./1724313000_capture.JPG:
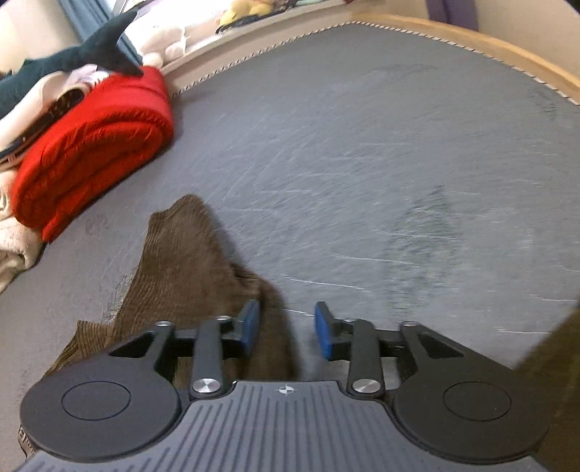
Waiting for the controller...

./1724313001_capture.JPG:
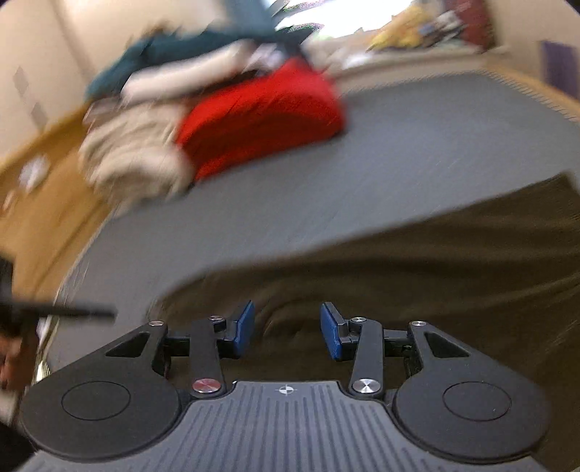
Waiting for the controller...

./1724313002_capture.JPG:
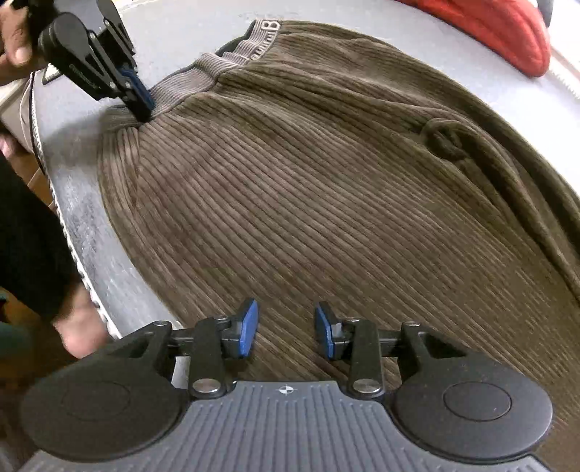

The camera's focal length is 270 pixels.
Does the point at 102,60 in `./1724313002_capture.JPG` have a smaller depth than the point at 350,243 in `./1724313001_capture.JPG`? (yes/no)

Yes.

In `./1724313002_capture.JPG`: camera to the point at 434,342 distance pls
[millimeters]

81 millimeters.

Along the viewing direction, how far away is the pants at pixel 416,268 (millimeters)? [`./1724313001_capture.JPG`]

366 millimeters.

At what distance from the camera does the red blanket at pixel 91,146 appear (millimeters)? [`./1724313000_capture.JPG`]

507 millimeters.

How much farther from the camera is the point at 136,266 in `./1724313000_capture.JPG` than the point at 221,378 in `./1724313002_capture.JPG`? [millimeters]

296 millimeters.

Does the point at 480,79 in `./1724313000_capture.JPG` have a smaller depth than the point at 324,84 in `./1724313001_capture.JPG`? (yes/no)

Yes.

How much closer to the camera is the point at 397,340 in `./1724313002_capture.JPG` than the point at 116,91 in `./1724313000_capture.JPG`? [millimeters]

449 millimeters.

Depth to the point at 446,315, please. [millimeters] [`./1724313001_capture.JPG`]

303 millimeters.

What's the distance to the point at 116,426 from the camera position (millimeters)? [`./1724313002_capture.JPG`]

39 millimeters.

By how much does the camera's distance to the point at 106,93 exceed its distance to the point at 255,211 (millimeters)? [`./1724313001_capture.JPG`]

205 millimeters.

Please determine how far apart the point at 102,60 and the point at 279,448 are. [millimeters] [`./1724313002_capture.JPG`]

301 millimeters.

